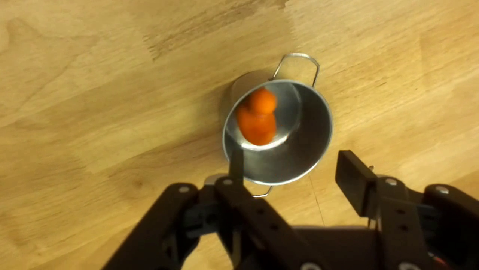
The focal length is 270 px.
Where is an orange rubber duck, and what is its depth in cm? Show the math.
Pixel: (255, 115)
Edge pixels: (235, 116), (274, 116)
Span in the image = 274 - 235 = 39 px
Physical span: about 3.6 cm
Depth = focal length * physical span / span in the image = 270 * 3.6 / 39 = 24.9 cm
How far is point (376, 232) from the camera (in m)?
0.093
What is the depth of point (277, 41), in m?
0.266
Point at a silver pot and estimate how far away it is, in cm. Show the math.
Pixel: (280, 161)
Edge pixels: (254, 71), (303, 176)
Span in the image = sqrt((303 - 254)^2 + (176 - 71)^2) = 116 px
Physical span: about 11.0 cm
Depth = focal length * physical span / span in the image = 270 * 11.0 / 116 = 25.6 cm
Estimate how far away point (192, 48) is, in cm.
25.3
